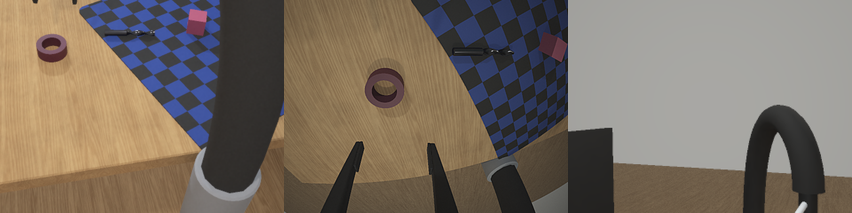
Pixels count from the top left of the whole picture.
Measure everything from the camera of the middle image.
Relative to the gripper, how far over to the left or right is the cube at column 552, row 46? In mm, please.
Roughly 215 mm right for the cube at column 552, row 46.

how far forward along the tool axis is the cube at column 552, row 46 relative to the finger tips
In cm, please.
8.6 cm along the approach axis.

